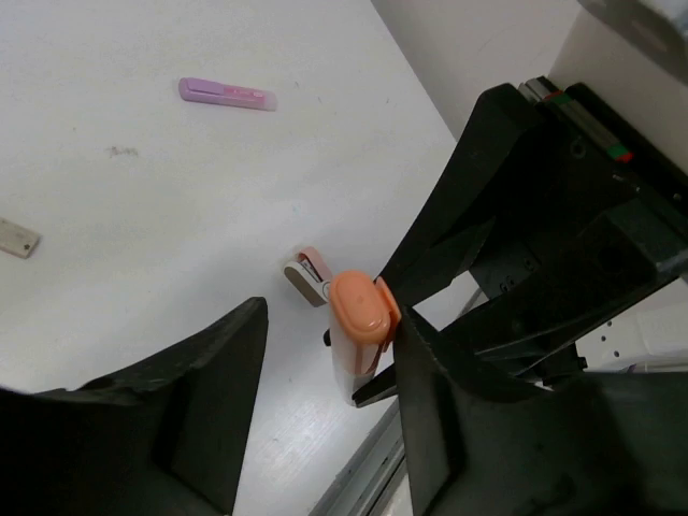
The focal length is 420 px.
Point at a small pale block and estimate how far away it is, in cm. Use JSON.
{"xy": [17, 239], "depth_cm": 31.8}
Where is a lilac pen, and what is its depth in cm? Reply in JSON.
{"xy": [226, 92], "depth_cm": 47.5}
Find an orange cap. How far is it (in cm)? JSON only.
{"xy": [361, 305], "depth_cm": 12.2}
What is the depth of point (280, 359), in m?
0.432
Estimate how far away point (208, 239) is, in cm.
42.4
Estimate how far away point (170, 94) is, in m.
0.447
